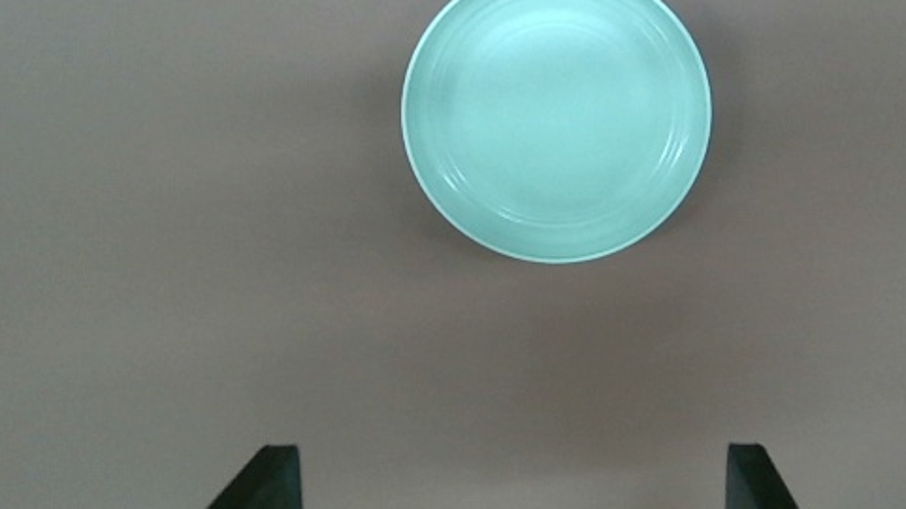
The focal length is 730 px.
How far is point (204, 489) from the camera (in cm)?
58.6
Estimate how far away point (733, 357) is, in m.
0.558
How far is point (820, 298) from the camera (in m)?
0.543
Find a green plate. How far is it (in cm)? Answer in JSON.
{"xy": [558, 97], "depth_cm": 48.8}
